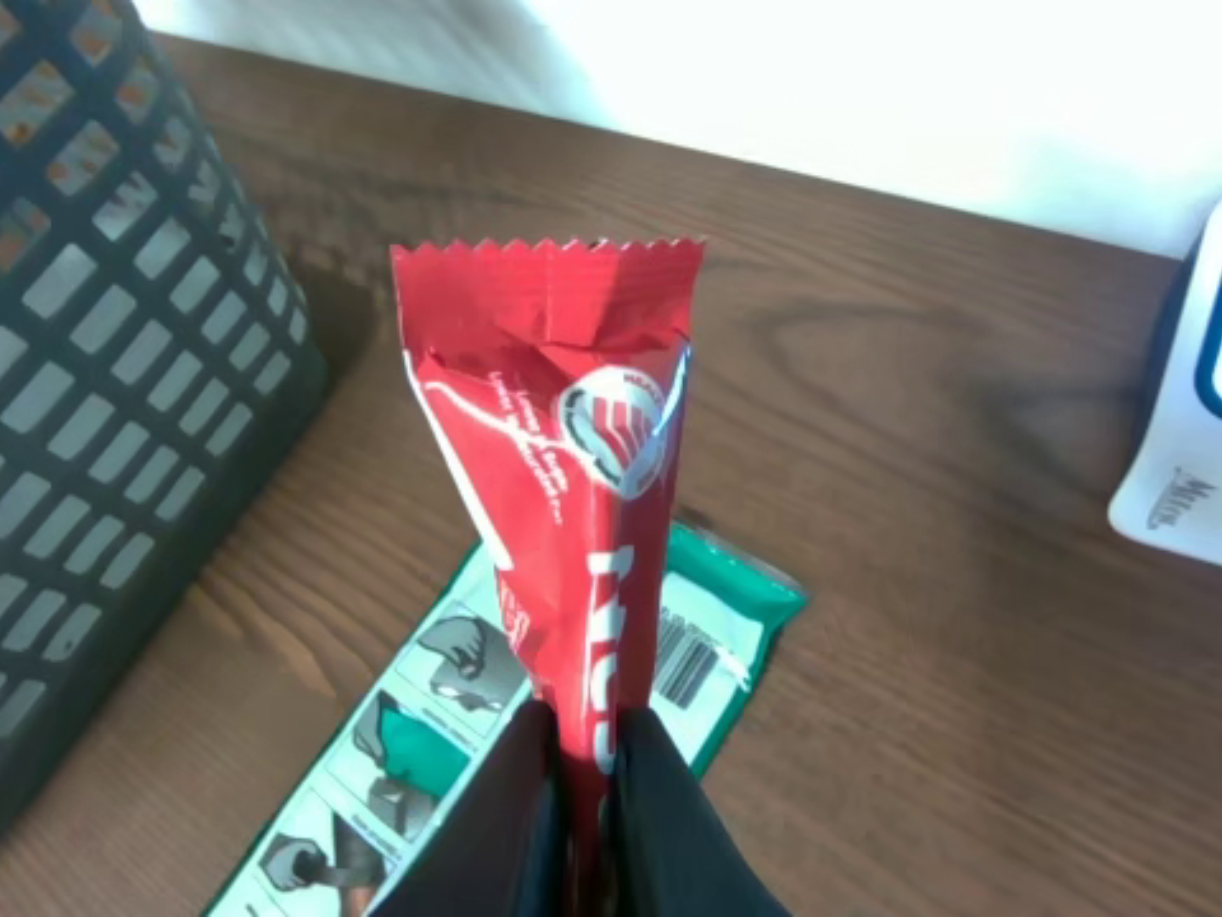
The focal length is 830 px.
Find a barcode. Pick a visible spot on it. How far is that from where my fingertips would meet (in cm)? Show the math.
Where the fingertips would meet: pixel (578, 752), depth ≈ 9.5 cm
Barcode: pixel (686, 661), depth ≈ 32.9 cm
Forward = object depth − fingertip depth = 32.9 − 9.5 = 23.4 cm
Right of the fingertips ≈ 4.0 cm
Down from the fingertips ≈ 4.6 cm
Distance = √(forward² + right² + down²) = √(23.4² + 4.0² + 4.6²) = 24.2 cm
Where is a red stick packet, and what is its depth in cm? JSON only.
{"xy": [543, 327], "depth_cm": 8.4}
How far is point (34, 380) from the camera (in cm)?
29.2
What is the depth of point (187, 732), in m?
0.38
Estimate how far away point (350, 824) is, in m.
0.33
